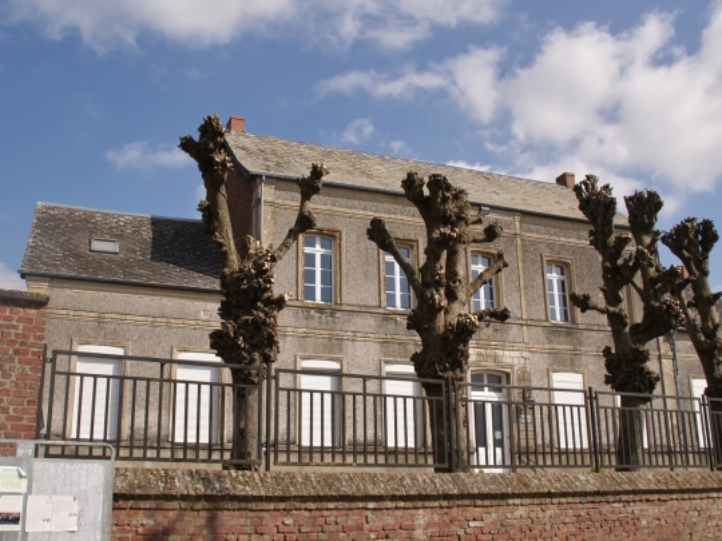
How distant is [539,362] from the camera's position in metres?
22.1

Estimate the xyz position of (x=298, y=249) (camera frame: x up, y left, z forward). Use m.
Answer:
(0.52, 1.51, 19.99)

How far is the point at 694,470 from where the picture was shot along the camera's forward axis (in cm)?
1058

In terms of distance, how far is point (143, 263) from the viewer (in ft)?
62.2

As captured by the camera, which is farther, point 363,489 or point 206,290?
point 206,290

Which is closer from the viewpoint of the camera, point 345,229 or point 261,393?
point 261,393

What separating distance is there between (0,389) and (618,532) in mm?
6721

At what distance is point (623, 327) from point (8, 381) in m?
9.01

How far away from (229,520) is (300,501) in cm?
69

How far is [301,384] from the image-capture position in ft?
62.2

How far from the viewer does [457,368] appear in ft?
33.7

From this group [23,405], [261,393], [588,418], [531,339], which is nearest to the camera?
[23,405]

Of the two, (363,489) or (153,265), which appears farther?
(153,265)

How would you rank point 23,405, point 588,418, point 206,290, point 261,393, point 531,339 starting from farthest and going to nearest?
point 531,339 → point 206,290 → point 588,418 → point 261,393 → point 23,405

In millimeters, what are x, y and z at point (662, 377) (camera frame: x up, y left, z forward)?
(-2967, -8359, 23222)

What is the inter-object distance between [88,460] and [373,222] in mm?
5860

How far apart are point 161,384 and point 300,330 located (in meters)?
12.0

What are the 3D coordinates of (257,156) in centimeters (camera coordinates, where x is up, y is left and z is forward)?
(293, 267, 2122)

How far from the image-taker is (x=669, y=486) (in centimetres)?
993

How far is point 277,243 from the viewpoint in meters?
19.7

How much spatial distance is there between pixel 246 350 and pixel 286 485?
207 centimetres

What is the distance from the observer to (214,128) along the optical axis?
9888mm

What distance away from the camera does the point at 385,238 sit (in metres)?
11.4
